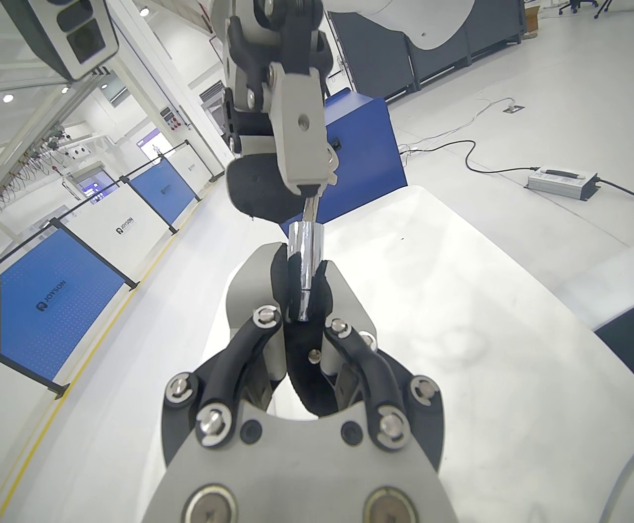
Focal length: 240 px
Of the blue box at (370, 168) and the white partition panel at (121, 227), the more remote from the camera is the white partition panel.
